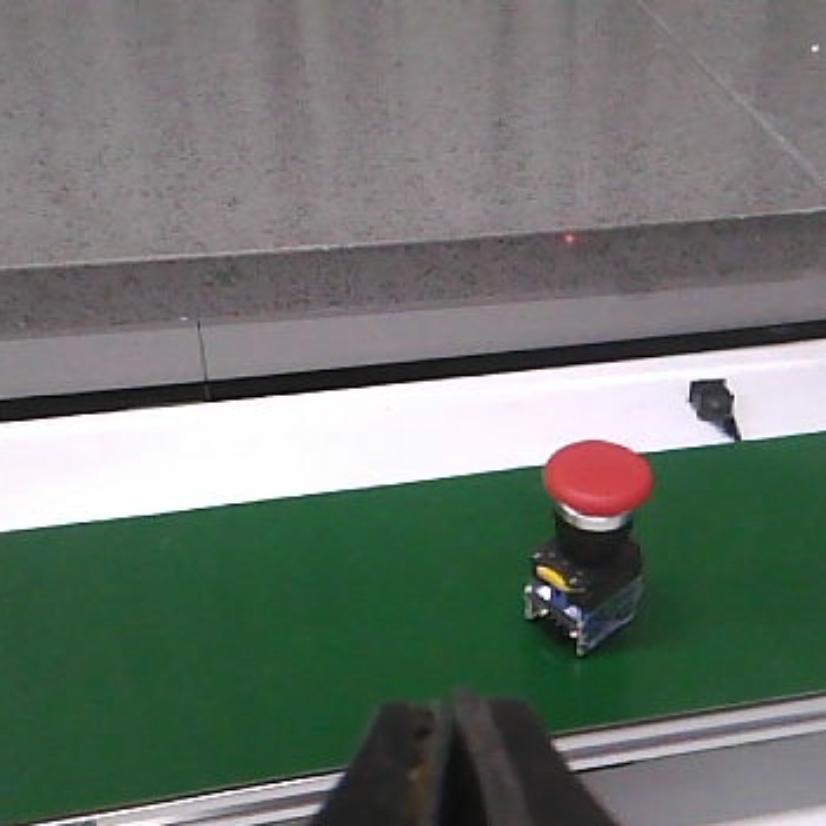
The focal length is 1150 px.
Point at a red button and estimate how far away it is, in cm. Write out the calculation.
Pixel: (601, 481)
Opposite edges: (546, 465), (651, 491)
Span in the image = sqrt((651 - 546)**2 + (491 - 465)**2) = 108 px
Actual span ~ 3.7 cm
Depth = focal length * actual span / span in the image = 1150 * 3.7 / 108 = 39.4 cm
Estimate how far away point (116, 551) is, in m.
0.477
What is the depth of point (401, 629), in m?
0.445
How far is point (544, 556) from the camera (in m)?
0.421
